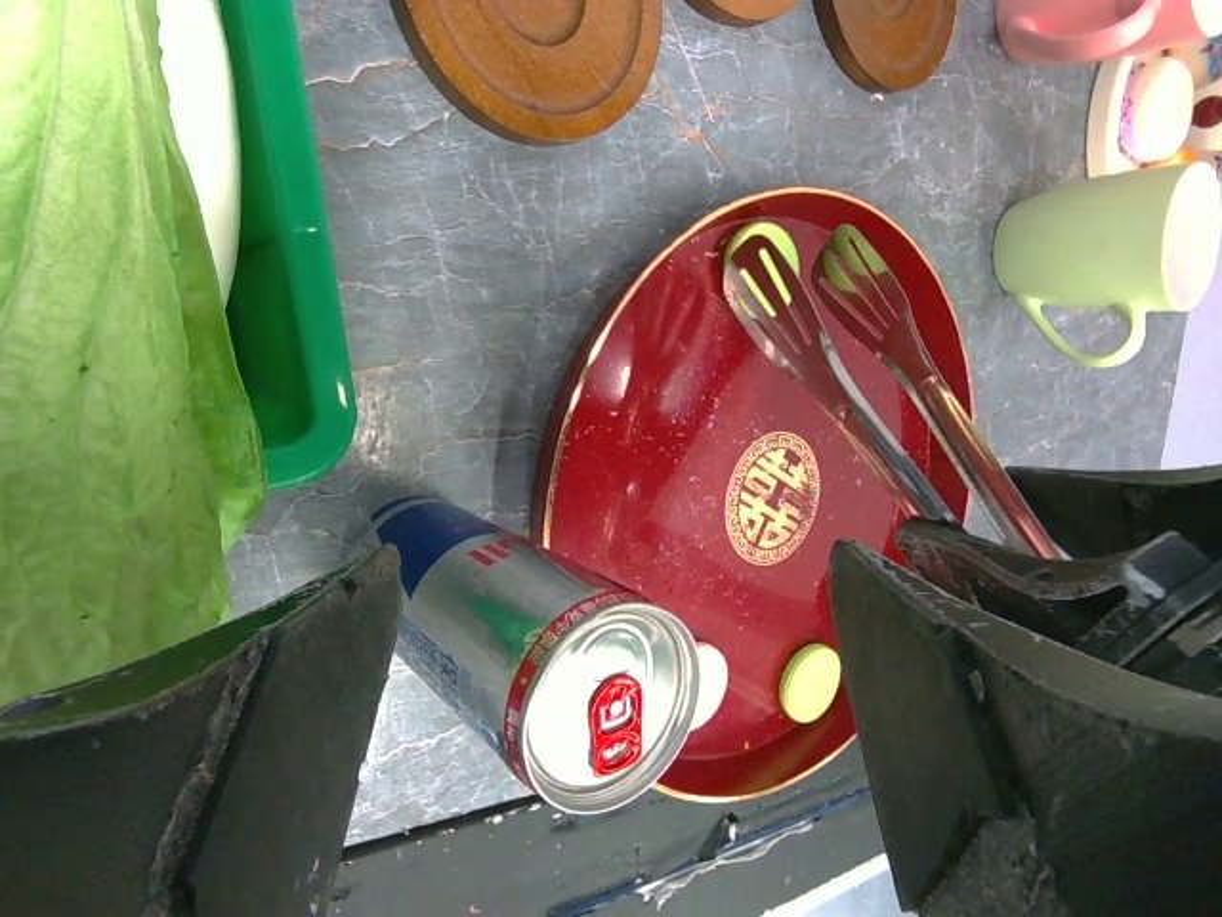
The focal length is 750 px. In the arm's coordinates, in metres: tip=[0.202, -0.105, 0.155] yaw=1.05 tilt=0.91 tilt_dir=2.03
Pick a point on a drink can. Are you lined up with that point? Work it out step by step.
Drink can: at (558, 663)
Spot straight below the gripper: (375, 464)
Error right in the image ≈ -0.004 m
Error up in the image ≈ -0.028 m
Image right, in the arm's axes = (cos(yaw), sin(yaw)) = (cos(1.05), sin(1.05)) = (0.498, 0.867)
Image up, in the arm's axes = (-sin(yaw), cos(yaw)) = (-0.867, 0.498)
Move = error right × image right + error up × image up = -0.004 × (0.498, 0.867) + (-0.028) × (-0.867, 0.498) = (0.022, -0.017) m
Target = tip + move = (0.202, -0.105) + (0.022, -0.017) = (0.224, -0.122) m
Length of the move = √(0.022² + (-0.017)²) = 0.028 m
Lined up (within 0.02 m)? 0.028 ≥ 0.02, so no
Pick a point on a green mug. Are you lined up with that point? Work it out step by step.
Green mug: at (1127, 243)
Spot straight below the gripper: (375, 464)
Error right in the image ≈ 0.394 m
Error up in the image ≈ 0.099 m
Image right, in the arm's axes = (cos(yaw), sin(yaw)) = (cos(1.05), sin(1.05)) = (0.498, 0.867)
Image up, in the arm's axes = (-sin(yaw), cos(yaw)) = (-0.867, 0.498)
Move = error right × image right + error up × image up = 0.394 × (0.498, 0.867) + 0.099 × (-0.867, 0.498) = (0.110, 0.391) m
Target = tip + move = (0.202, -0.105) + (0.110, 0.391) = (0.312, 0.286) m
Length of the move = √(0.110² + 0.391²) = 0.406 m
Lined up (within 0.02 m)? 0.406 ≥ 0.02, so no
